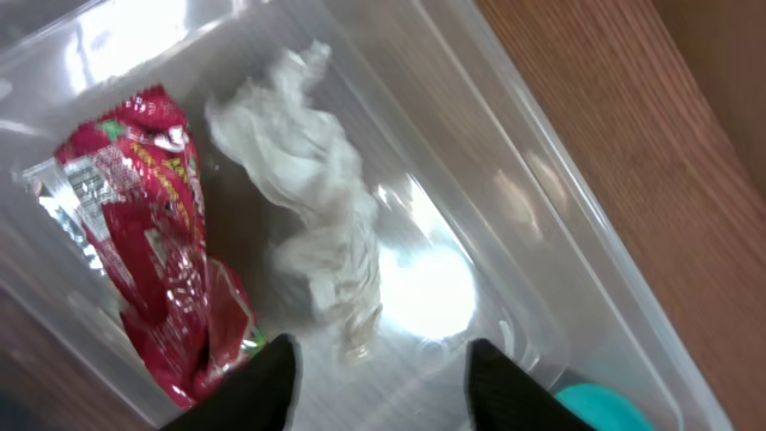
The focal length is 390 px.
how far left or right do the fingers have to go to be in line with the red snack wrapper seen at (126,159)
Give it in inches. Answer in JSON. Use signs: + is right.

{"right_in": -3.9}

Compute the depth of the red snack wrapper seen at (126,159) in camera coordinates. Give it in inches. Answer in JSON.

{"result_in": 5.8}

